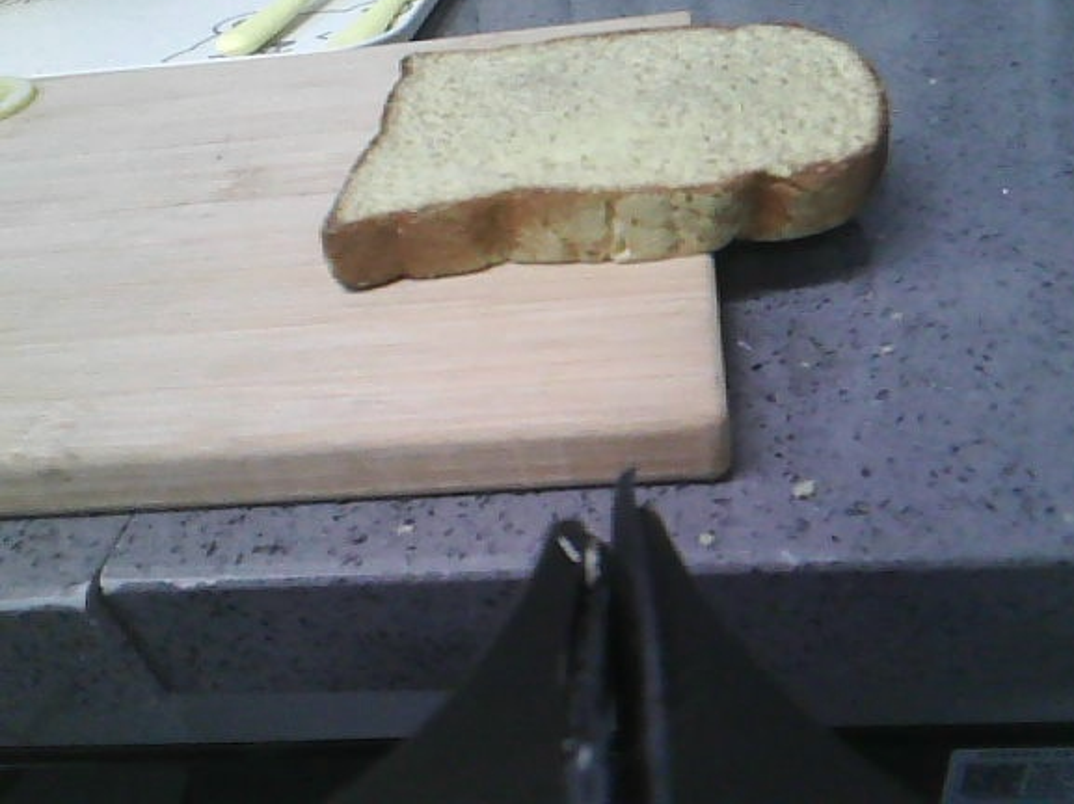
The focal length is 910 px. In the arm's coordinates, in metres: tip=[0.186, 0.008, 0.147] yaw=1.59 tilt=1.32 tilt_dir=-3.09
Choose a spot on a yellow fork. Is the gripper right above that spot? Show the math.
Yellow fork: at (254, 32)
Where the gripper would land: (649, 764)
Error right in the picture: about -0.165 m
Error up in the picture: about 0.357 m
Picture right, in the arm's axes = (cos(yaw), sin(yaw)) = (cos(1.59), sin(1.59)) = (-0.019, 1.000)
Picture up, in the arm's axes = (-sin(yaw), cos(yaw)) = (-1.000, -0.019)
Move = error right * picture right + error up * picture up = -0.165 * (-0.019, 1.000) + 0.357 * (-1.000, -0.019) = (-0.354, -0.172) m
Goal = tip + move = (0.186, 0.008) + (-0.354, -0.172) = (-0.168, -0.164) m
Distance to move = sqrt((-0.354)^2 + (-0.172)^2) = 0.394 m
Lined up (within 0.02 m)? 0.394 >= 0.02, so no
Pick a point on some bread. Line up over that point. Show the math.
Bread: at (672, 142)
Where the gripper would land: (649, 764)
Error right in the picture: about 0.018 m
Error up in the picture: about 0.142 m
Picture right, in the arm's axes = (cos(yaw), sin(yaw)) = (cos(1.59), sin(1.59)) = (-0.019, 1.000)
Picture up, in the arm's axes = (-sin(yaw), cos(yaw)) = (-1.000, -0.019)
Move = error right * picture right + error up * picture up = 0.018 * (-0.019, 1.000) + 0.142 * (-1.000, -0.019) = (-0.142, 0.015) m
Goal = tip + move = (0.186, 0.008) + (-0.142, 0.015) = (0.044, 0.023) m
Distance to move = sqrt((-0.142)^2 + 0.015^2) = 0.143 m
Lined up to begin with (within 0.02 m)? 0.143 >= 0.02, so no
